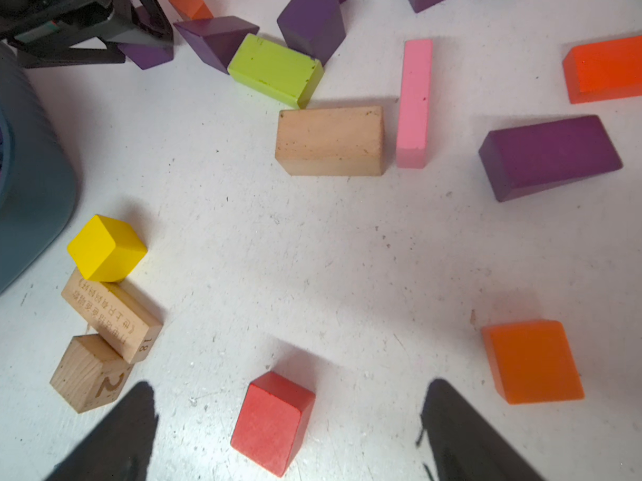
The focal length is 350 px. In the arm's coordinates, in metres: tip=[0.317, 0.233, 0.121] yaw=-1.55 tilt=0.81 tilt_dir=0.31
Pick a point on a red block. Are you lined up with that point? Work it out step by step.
Red block: at (274, 423)
Going straight down, the gripper lands at: (347, 360)
Offset right in the picture ~ -0.034 m
Offset up in the picture ~ -0.025 m
Picture right, in the arm's axes = (cos(yaw), sin(yaw)) = (cos(-1.55), sin(-1.55)) = (0.021, -1.000)
Picture up, in the arm's axes = (-sin(yaw), cos(yaw)) = (1.000, 0.021)
Move = offset right * picture right + offset up * picture up = -0.034 * (0.021, -1.000) + (-0.025) * (1.000, 0.021) = (-0.026, 0.033) m
Goal = tip + move = (0.317, 0.233) + (-0.026, 0.033) = (0.291, 0.266) m
Distance to move = sqrt((-0.026)**2 + 0.033**2) = 0.042 m
Lined up (within 0.02 m)? 0.042 >= 0.02, so no
